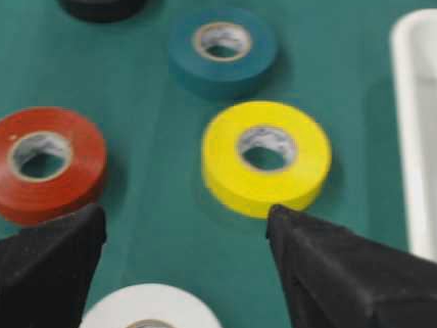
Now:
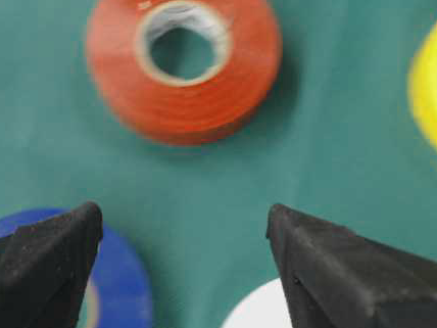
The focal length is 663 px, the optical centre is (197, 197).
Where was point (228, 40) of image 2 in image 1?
[70, 151]
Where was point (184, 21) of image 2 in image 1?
[43, 148]
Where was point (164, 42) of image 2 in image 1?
[31, 163]
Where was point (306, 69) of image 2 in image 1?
[131, 168]
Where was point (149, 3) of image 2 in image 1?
[16, 136]
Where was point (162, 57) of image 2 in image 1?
[30, 173]
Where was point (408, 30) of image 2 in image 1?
[197, 136]
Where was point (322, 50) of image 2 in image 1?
[140, 155]
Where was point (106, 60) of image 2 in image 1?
out of view
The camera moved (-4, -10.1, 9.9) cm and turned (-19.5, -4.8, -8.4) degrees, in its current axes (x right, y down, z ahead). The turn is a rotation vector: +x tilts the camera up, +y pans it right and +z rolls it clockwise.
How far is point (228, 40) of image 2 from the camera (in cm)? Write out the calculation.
In image 1: (70, 151)
Lens distortion: small
Corrected for the turn = (70, 151) rotated by (19.5, 4.8, 8.4) degrees = (144, -104)
Parallax in y = -104 - 40 = -144 px
Pixels from centre = -104 - 197 = -301 px
Depth = (focal length × move down - pixels from centre × move ahead) / parallax = (663 × (-10.1) - (-301) × 9.9) / (-144) = (-6696.3 - (-2979.9)) / (-144) = -3716.4 / (-144) = 25.8 cm
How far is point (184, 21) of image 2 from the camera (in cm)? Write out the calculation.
In image 1: (43, 148)
Lens distortion: small
Corrected for the turn = (43, 148) rotated by (19.5, 4.8, 8.4) degrees = (116, -111)
Parallax in y = -111 - 21 = -132 px
Pixels from centre = -111 - 197 = -308 px
Depth = (focal length × move down - pixels from centre × move ahead) / parallax = (663 × (-10.1) - (-308) × 9.9) / (-132) = (-6696.3 - (-3049.2)) / (-132) = -3647.1 / (-132) = 27.6 cm
